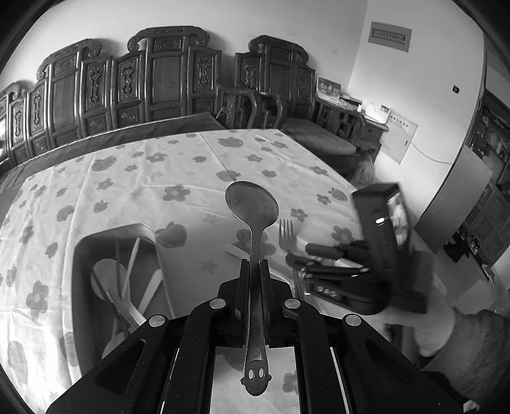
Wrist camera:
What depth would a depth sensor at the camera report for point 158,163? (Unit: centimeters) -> 42.7 centimetres
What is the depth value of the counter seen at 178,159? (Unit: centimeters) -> 45.2 centimetres
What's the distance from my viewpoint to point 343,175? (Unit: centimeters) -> 123.0 centimetres
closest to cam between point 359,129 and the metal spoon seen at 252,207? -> the metal spoon seen at 252,207
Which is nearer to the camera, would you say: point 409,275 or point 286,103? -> point 409,275
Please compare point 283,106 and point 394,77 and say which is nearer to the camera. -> point 283,106
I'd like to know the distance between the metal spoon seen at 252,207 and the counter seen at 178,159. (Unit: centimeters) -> 37.7 centimetres
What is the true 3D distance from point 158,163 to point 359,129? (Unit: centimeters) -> 123.5 centimetres
